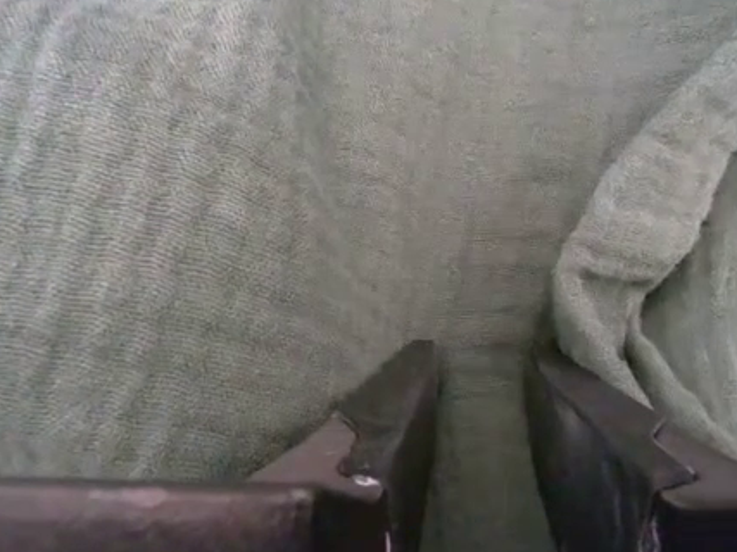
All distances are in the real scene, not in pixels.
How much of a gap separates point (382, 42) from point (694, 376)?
0.290 feet

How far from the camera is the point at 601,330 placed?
94mm

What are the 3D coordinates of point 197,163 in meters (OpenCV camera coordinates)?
(-0.028, -0.019, 0.095)

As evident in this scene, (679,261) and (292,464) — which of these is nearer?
(292,464)

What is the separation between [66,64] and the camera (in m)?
0.093

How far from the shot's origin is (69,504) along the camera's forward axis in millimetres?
37

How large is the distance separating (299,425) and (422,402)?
1.05 inches

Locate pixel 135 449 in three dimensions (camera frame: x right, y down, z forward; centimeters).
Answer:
(-3.6, 2.7, 9.0)

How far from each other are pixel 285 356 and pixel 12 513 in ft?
0.201

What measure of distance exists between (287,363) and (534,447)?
0.045 metres

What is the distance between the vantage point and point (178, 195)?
0.306 ft

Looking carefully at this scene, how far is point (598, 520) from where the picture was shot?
0.220 ft

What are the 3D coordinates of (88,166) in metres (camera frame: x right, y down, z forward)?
(-0.044, -0.017, 0.091)

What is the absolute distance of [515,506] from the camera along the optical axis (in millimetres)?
97

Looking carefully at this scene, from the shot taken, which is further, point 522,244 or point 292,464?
point 522,244

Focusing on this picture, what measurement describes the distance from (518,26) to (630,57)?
0.081 feet

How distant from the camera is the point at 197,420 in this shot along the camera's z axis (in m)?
0.092

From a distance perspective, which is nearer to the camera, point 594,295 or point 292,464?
point 292,464

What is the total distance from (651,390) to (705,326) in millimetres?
17

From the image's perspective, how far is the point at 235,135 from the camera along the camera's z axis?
97 mm

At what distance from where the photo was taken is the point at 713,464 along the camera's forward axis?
0.192 ft
